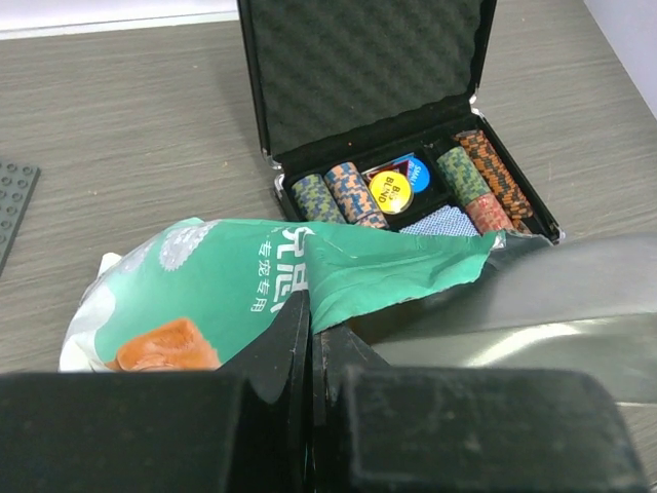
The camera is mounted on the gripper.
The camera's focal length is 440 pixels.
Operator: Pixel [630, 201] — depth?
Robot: Roughly 0.639m
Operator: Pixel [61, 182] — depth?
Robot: Roughly 0.477m
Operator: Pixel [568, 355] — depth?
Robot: Roughly 0.171m
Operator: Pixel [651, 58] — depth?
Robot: Roughly 0.718m
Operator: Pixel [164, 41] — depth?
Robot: Roughly 0.572m
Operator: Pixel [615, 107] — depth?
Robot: Roughly 0.704m
